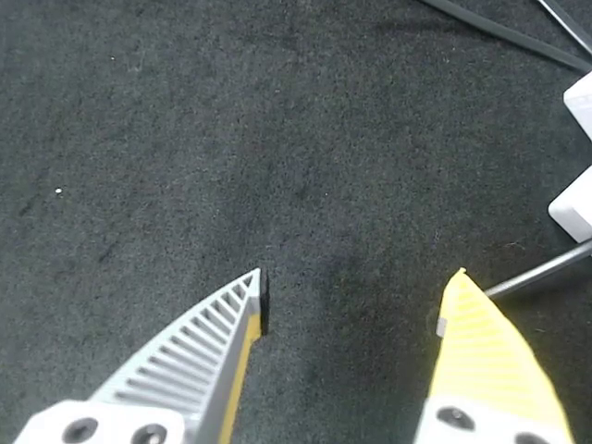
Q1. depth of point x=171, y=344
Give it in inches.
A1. 3.7 inches.

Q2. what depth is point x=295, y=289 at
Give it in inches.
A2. 6.6 inches.

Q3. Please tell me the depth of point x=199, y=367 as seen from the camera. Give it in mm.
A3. 87 millimeters.

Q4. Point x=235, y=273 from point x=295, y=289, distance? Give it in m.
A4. 0.025 meters.

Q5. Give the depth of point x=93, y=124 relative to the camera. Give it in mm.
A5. 182 millimeters.

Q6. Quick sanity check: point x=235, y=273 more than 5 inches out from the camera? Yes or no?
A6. Yes.

